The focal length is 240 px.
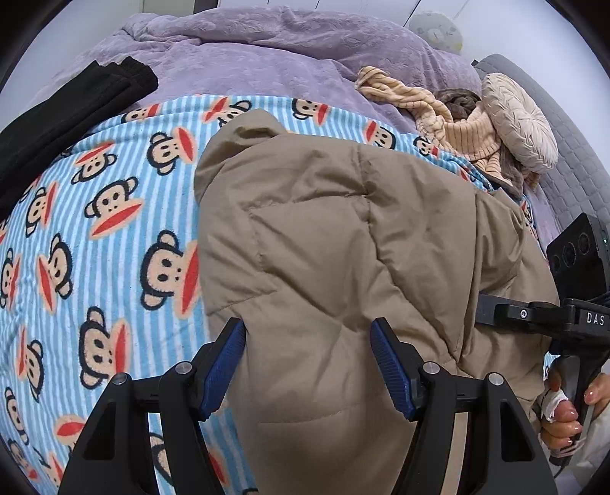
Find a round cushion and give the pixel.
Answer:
(519,122)

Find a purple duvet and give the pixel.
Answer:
[267, 50]

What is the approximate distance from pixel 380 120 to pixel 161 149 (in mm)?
465

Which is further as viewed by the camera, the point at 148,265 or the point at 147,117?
the point at 147,117

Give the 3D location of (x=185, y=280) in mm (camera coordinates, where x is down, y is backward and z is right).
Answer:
(20, -207, -118)

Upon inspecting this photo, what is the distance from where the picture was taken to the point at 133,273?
18.6 centimetres

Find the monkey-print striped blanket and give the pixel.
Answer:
[95,236]

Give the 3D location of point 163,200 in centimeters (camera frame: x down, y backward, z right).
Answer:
(-6.7, -22.5, -16.3)

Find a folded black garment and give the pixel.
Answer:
(76, 103)

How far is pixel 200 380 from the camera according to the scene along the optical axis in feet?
0.209

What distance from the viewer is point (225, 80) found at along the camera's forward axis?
34.4 cm

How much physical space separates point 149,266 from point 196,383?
0.600ft

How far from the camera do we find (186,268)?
0.212 metres

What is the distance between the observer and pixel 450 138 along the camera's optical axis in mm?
493

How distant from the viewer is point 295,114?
13.44 inches

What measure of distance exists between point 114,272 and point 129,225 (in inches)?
2.12

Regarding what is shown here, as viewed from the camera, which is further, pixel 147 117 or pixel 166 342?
pixel 147 117

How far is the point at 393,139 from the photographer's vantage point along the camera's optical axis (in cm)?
40.7

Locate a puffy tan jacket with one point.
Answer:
[343,244]

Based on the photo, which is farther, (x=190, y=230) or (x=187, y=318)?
(x=190, y=230)

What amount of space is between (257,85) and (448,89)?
63.7cm

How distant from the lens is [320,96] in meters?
0.416
